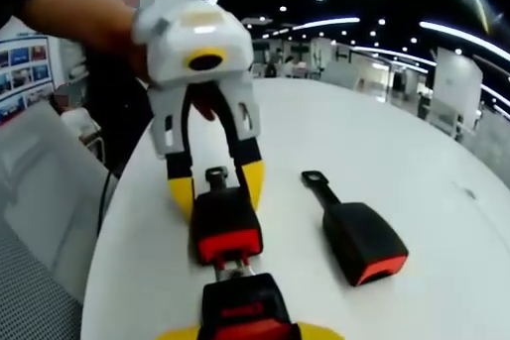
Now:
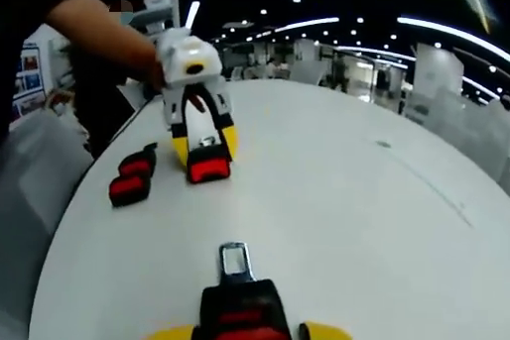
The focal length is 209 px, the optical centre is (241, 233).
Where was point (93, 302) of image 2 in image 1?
out of view
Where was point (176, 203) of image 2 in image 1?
hidden
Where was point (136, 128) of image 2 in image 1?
hidden
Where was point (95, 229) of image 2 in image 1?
out of view
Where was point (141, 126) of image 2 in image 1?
hidden
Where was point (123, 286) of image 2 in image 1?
out of view
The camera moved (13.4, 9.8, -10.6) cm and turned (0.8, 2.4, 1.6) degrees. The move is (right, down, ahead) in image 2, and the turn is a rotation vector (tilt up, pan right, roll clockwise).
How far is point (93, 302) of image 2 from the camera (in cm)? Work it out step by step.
Same point in image 1: out of view, so can't triangulate
Estimated depth: about 13.7 cm
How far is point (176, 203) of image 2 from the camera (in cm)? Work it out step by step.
Same point in image 1: hidden, so can't triangulate
Estimated depth: about 22.2 cm
